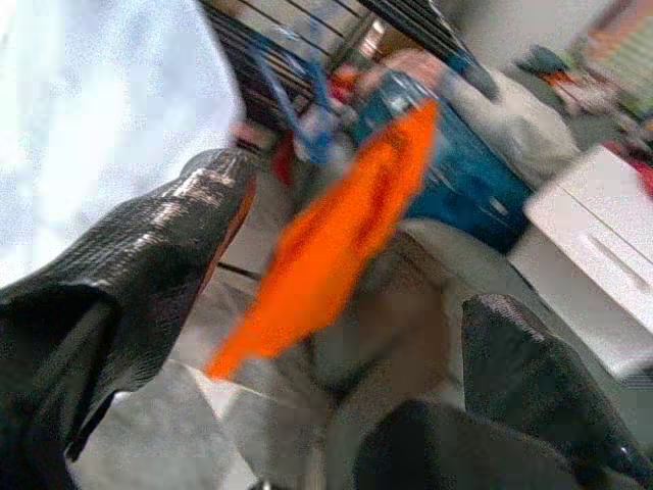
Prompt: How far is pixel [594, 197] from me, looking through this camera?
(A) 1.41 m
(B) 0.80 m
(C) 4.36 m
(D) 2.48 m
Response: B

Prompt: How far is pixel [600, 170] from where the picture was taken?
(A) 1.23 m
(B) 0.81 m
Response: B

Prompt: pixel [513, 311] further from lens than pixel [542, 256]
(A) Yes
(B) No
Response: B

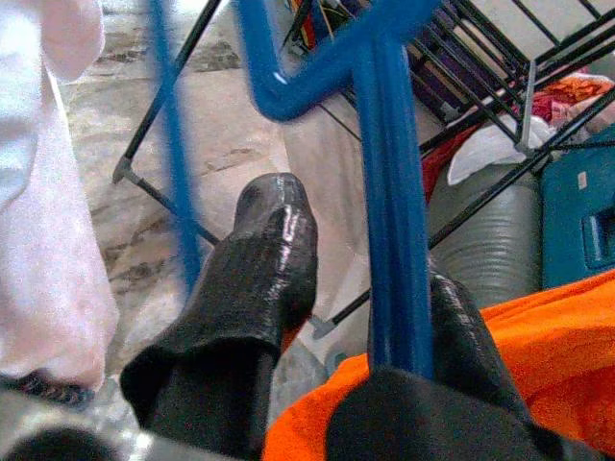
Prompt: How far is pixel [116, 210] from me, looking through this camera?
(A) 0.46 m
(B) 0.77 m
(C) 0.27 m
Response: B

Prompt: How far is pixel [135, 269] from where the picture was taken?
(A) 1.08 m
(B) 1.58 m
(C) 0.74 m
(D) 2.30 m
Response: C

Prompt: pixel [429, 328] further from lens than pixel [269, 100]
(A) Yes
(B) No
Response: B

